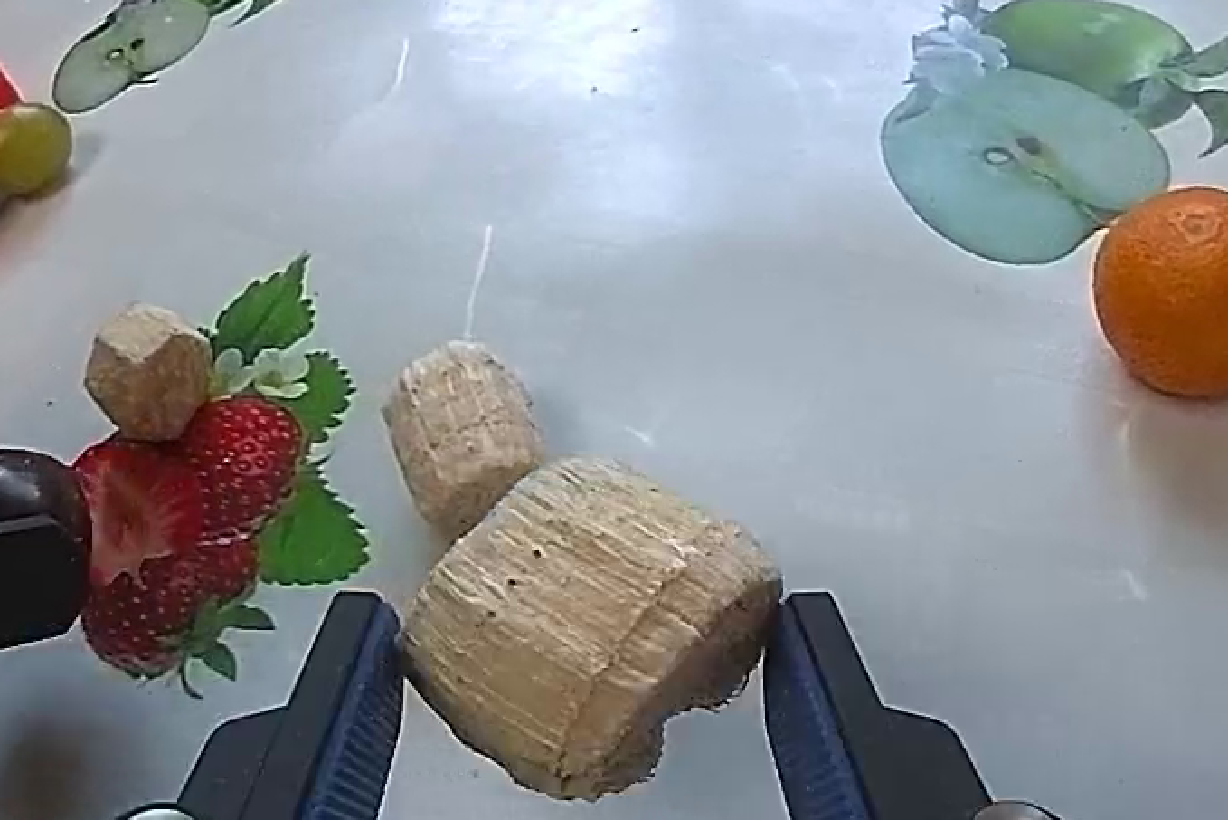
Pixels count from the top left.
Is the large beige chunk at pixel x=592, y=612 more than 2 cm wide?
Answer: Yes.
Centring the small green fruit at pixel x=28, y=140 horizontally in the frame: does it need to travel right or left?
Answer: Right.
the spot where the small green fruit at pixel x=28, y=140 is: what camera-relative move (left/right, up/down, forward/back) gets the orange at pixel x=1194, y=286 there?
Answer: 24.8 cm to the left, 4.6 cm up, 12.4 cm forward.
